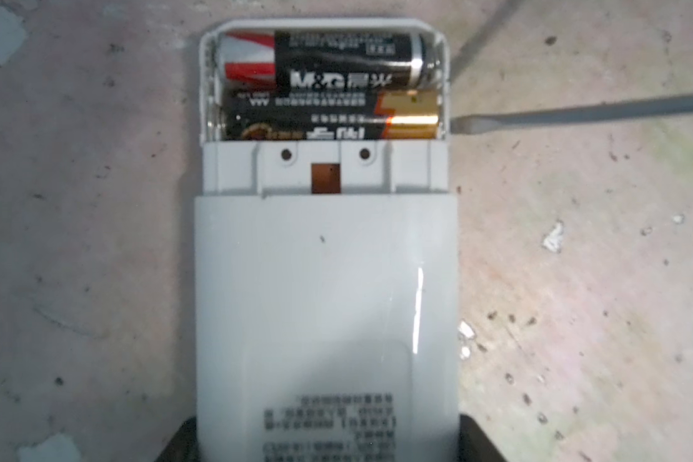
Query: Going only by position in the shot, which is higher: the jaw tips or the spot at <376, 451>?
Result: the jaw tips
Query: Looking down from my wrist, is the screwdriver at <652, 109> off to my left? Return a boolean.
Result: false
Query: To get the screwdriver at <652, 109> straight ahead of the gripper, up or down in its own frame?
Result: up
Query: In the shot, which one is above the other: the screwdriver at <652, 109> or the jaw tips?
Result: the screwdriver at <652, 109>
